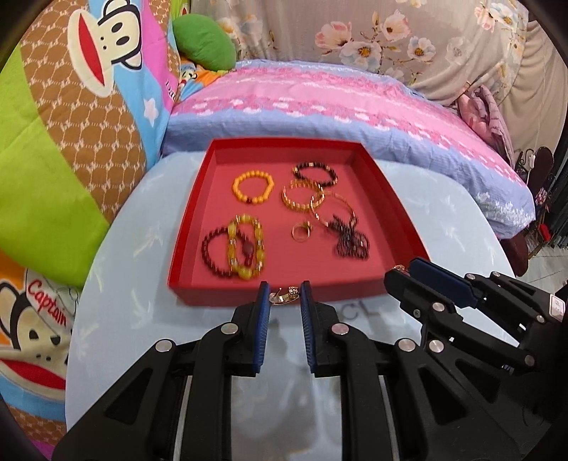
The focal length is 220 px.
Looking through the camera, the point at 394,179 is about 33.9 cm away.
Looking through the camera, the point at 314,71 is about 75.6 cm away.
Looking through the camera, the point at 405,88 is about 81.3 cm away.
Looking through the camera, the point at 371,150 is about 40.5 cm away.
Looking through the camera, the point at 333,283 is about 16.2 cm away.
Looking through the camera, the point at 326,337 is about 7.6 cm away.
